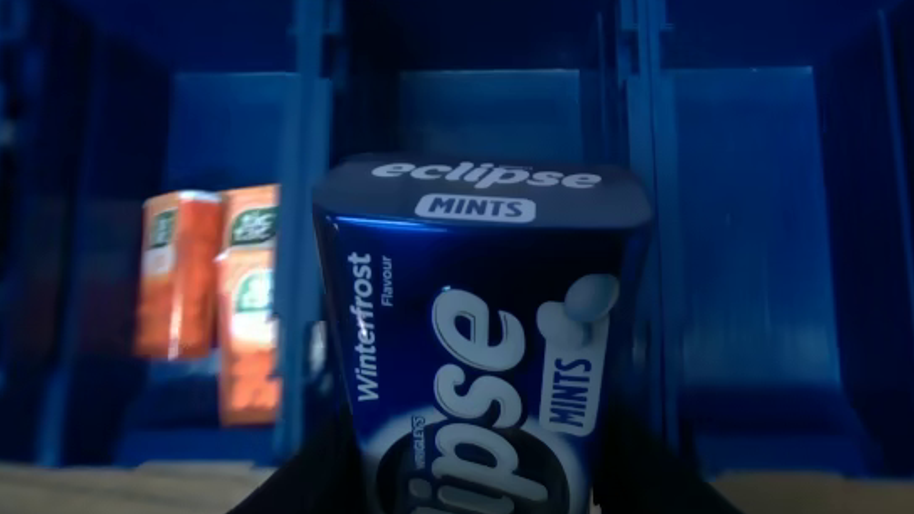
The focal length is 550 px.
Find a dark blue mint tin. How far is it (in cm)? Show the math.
Pixel: (486, 336)
Edge pixels: (338, 337), (625, 337)
Apparent size = 625 - 338 = 287 px
Physical size: about 3.4 cm
Depth = focal length * physical size / apparent size = 550 * 3.4 / 287 = 6.5 cm
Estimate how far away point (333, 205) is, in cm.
6.2
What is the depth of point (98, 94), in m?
0.190
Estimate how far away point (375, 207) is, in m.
0.062
